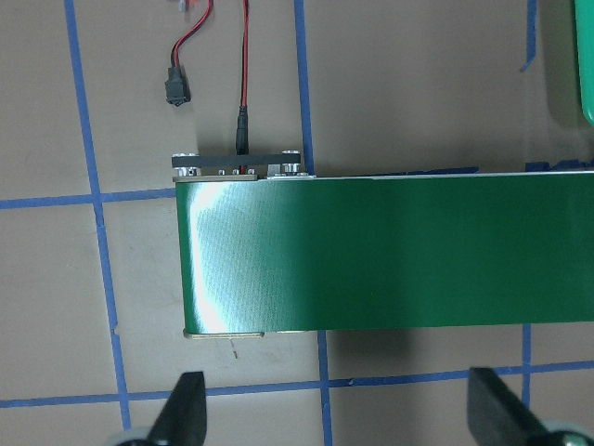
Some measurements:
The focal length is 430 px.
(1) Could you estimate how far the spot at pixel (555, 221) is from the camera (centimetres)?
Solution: Approx. 41.0 cm
